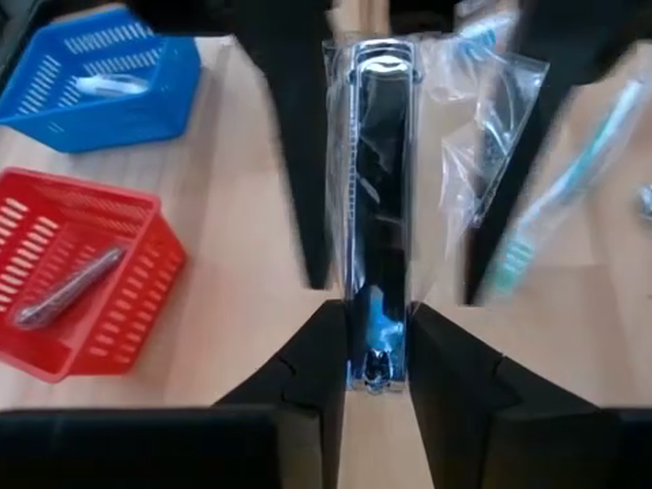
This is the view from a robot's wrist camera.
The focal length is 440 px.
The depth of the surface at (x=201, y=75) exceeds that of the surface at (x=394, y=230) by 31 centimeters.
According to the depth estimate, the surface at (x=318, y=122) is 10 centimeters from the camera.
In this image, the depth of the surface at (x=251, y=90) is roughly 37 centimeters.
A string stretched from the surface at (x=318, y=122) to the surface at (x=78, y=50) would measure 42 centimeters.
